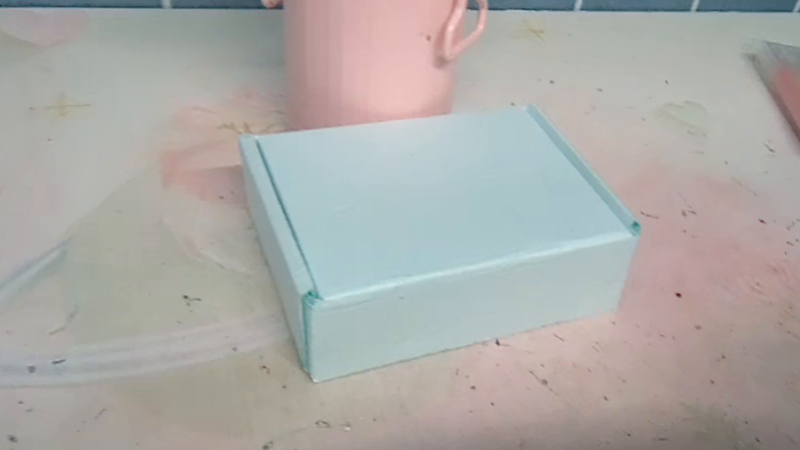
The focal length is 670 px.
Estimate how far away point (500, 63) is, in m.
0.48
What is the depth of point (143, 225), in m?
0.32
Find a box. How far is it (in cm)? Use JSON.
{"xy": [439, 233], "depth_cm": 27.9}
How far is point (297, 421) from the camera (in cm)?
25.8
